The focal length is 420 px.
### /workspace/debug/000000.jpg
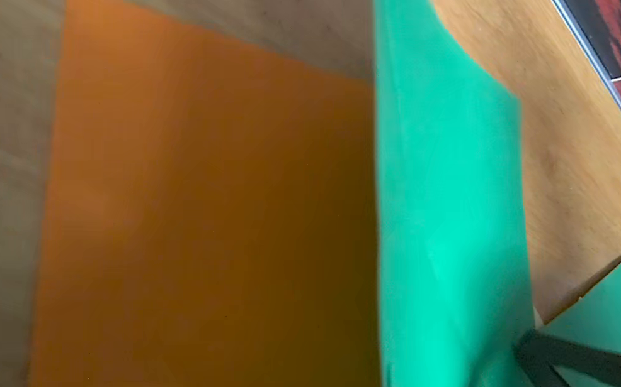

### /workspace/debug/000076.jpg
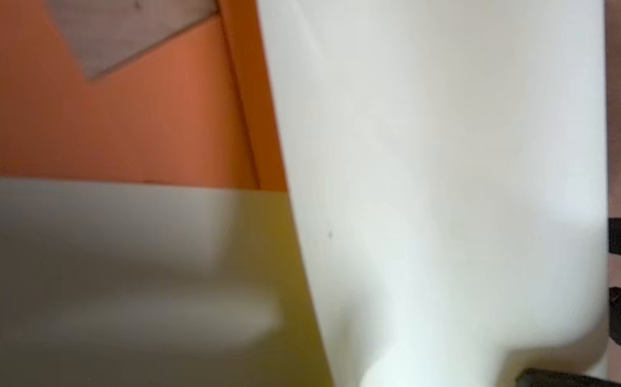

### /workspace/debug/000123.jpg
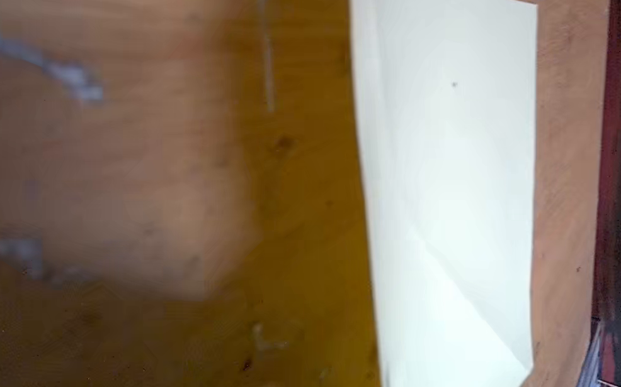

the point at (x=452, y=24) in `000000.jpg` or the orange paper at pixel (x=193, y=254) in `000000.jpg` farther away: the point at (x=452, y=24) in `000000.jpg`
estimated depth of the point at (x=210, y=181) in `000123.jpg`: 73 millimeters
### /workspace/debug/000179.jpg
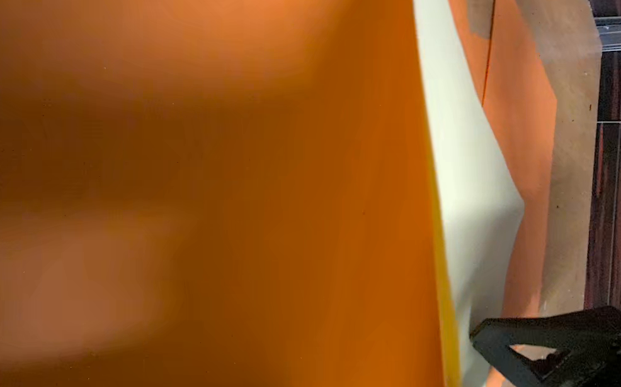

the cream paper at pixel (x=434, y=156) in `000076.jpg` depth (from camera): 98 millimeters
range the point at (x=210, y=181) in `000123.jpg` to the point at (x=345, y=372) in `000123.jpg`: 61 millimeters
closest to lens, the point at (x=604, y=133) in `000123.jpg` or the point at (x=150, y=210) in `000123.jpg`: the point at (x=150, y=210) in `000123.jpg`
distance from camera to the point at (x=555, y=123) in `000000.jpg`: 254 millimeters
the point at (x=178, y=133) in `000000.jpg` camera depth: 121 millimeters
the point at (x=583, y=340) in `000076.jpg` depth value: 126 millimeters
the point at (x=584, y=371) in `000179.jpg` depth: 204 millimeters
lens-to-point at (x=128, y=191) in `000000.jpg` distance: 112 millimeters
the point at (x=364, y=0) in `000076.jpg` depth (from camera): 84 millimeters
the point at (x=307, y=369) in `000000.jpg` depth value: 135 millimeters
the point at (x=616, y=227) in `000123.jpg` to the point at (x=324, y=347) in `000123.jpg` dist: 465 millimeters
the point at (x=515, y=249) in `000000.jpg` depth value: 208 millimeters
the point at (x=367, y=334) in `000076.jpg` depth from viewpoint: 96 millimeters
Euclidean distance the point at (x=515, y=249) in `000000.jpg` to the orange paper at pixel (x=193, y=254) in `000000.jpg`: 164 millimeters
